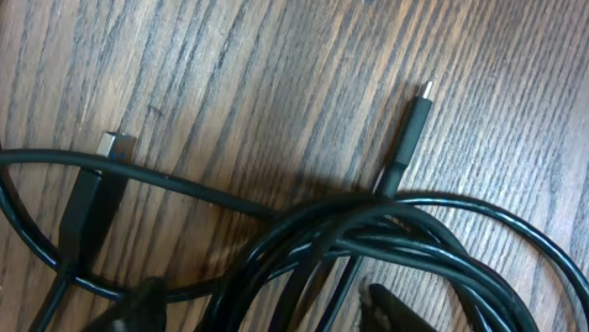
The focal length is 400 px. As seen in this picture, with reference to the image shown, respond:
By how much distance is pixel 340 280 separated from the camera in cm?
14.6

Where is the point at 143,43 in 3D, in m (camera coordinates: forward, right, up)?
(0.128, -0.049, 0.040)

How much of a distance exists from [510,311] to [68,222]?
148 mm

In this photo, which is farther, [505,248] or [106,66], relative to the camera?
[505,248]

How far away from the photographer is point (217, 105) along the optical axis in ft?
0.437

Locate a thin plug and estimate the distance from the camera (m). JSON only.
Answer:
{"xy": [415, 119], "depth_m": 0.139}

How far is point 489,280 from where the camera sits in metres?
0.135

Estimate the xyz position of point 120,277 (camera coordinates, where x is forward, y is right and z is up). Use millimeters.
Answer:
(135, -60, -38)

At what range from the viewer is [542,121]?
150 mm

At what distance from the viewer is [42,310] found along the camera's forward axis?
5.20 inches

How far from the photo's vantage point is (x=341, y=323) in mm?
149

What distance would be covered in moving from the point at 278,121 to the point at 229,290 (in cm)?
5.7

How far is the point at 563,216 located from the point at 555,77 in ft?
0.170

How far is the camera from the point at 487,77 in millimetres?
145

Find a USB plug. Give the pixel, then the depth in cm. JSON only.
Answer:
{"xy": [106, 148], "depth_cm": 12.7}

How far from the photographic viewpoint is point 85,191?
12.2cm

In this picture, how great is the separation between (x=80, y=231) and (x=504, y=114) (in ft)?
0.491
